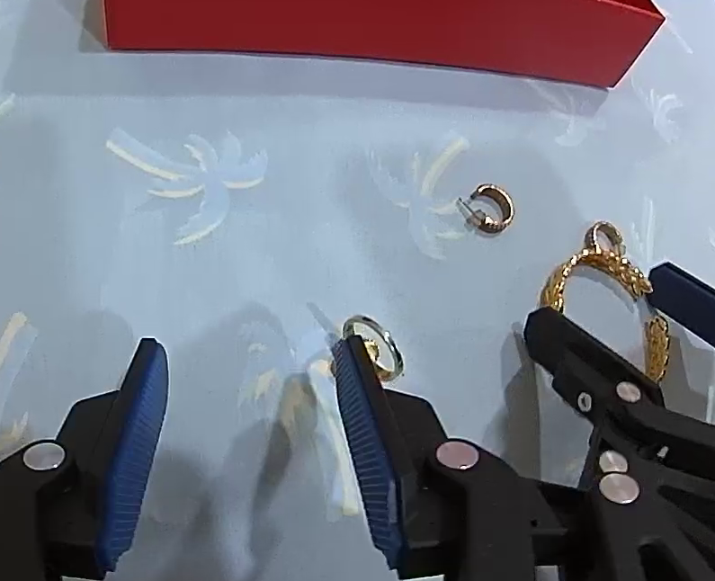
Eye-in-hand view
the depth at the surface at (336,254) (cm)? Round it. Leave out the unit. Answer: 17
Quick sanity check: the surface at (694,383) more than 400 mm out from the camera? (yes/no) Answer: no
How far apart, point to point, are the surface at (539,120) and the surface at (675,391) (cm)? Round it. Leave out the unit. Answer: 13
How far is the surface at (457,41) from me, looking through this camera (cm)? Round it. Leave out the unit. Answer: 20
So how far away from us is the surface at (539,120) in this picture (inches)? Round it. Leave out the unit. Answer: 9
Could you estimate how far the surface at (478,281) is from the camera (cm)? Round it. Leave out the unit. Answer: 18
